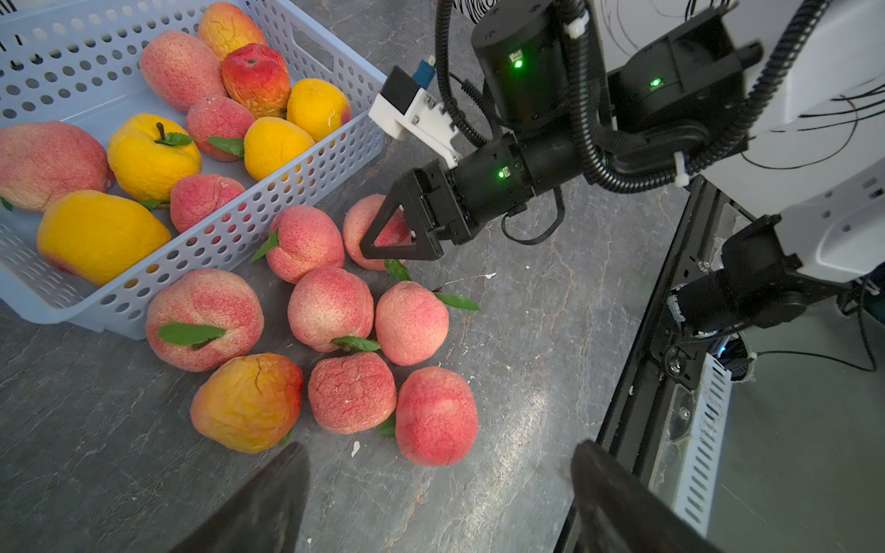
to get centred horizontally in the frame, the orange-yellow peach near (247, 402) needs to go right.
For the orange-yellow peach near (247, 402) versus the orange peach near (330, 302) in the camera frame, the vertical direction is down.
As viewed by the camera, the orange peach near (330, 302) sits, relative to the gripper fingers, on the left.
